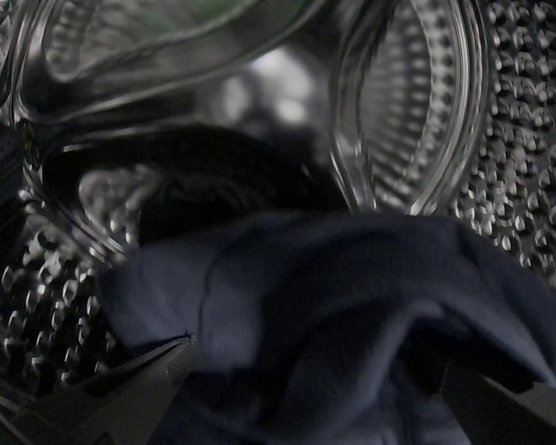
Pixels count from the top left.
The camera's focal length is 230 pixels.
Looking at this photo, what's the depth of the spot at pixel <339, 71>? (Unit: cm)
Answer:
around 15.8 centimeters
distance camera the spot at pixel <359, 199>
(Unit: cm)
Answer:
around 23.9 centimeters
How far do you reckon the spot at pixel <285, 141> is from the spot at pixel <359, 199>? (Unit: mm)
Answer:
around 108 millimeters
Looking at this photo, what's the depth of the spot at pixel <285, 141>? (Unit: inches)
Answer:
around 7.2 inches
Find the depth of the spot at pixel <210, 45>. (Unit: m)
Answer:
around 0.139 meters
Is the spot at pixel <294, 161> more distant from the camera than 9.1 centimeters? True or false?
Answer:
true
